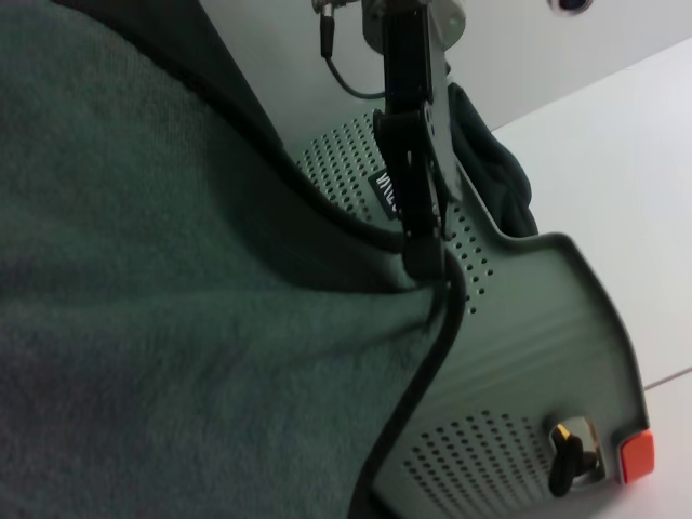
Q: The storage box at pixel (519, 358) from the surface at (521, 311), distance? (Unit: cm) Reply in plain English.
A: A string stretched from the storage box at pixel (519, 358) to the surface at (521, 311) would measure 2.8 cm.
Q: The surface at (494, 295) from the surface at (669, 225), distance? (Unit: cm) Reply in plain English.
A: A string stretched from the surface at (494, 295) to the surface at (669, 225) would measure 33.7 cm.
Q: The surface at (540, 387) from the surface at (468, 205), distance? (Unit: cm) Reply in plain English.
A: A string stretched from the surface at (540, 387) to the surface at (468, 205) would measure 12.6 cm.
